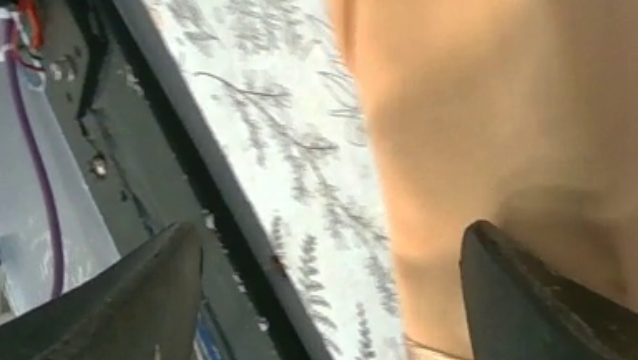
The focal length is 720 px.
lens-to-spot at (148,233) distance: 0.362m.
lens-to-spot at (98,161) distance: 0.384m.
lens-to-spot at (296,37) distance: 0.220m.
lens-to-spot at (298,52) distance: 0.221m.
lens-to-spot at (20,214) distance: 0.623m.
lens-to-spot at (592,327) distance: 0.087m.
depth reading for the spot at (276,316): 0.291m.
